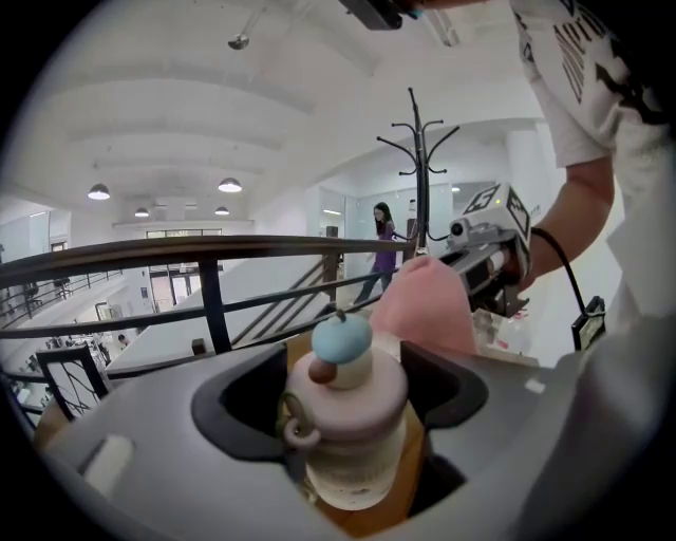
Q1. Estimate how far from the lens the spot at pixel <290, 137> is. Answer in m.
A1. Maybe 3.00m.

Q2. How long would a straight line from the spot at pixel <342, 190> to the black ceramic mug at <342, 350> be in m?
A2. I can't answer that: there isn't a black ceramic mug in the photo.

